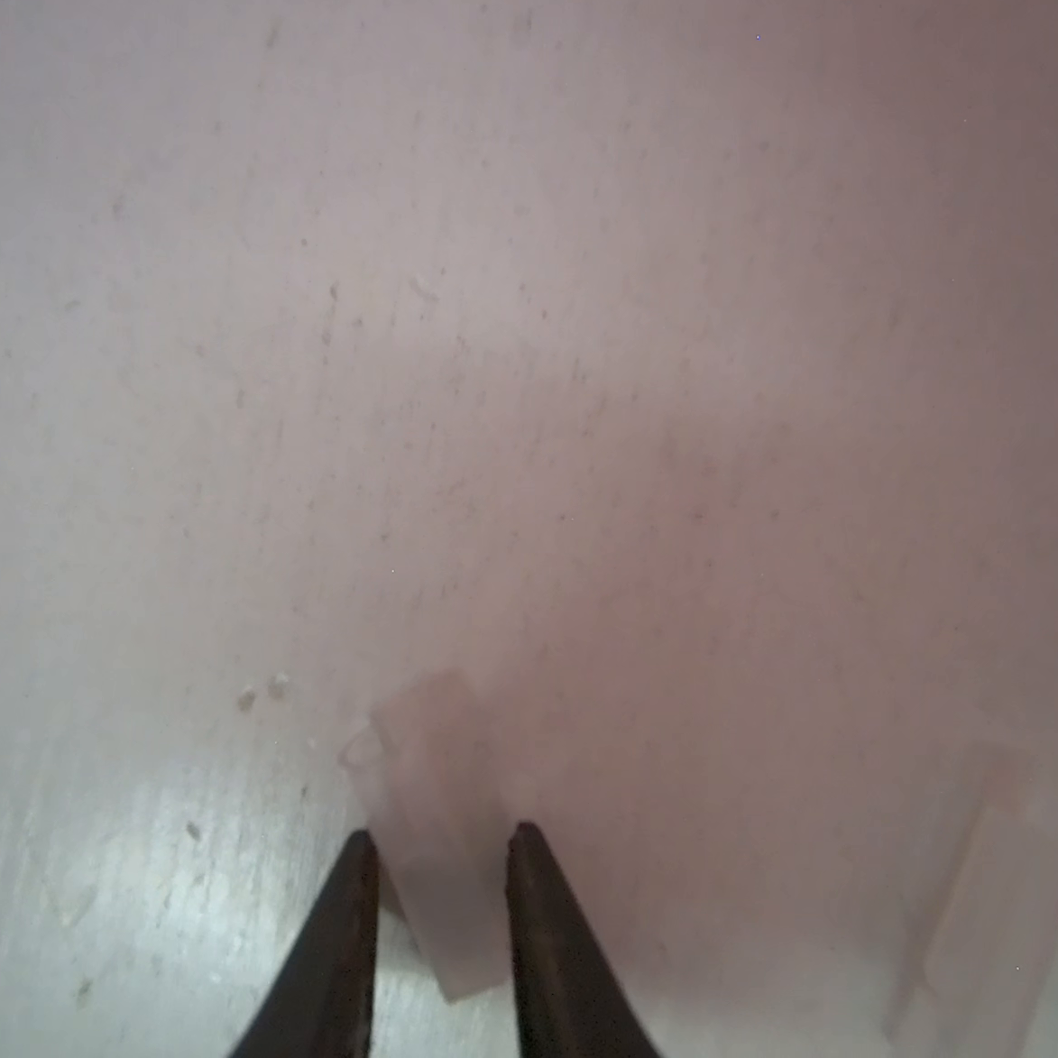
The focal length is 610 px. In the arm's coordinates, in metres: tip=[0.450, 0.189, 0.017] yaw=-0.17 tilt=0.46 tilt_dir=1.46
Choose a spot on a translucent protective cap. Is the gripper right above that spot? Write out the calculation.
Translucent protective cap: at (437, 771)
Going straight down, the gripper lands at: (452, 846)
Gap right in the picture: about -0.002 m
Gap up in the picture: about 0.012 m
Picture right, in the arm's axes = (cos(yaw), sin(yaw)) = (cos(-0.17), sin(-0.17)) = (0.986, -0.169)
Picture up, in the arm's axes = (-sin(yaw), cos(yaw)) = (0.169, 0.986)
Move = gap right * picture right + gap up * picture up = -0.002 * (0.986, -0.169) + 0.012 * (0.169, 0.986) = (0.000, 0.012) m
New position = tip + move = (0.450, 0.189) + (0.000, 0.012) = (0.450, 0.201) m
Distance to move = sqrt(0.000^2 + 0.012^2) = 0.012 m
Lined up (within 0.02 m)? 0.012 < 0.02, so yes
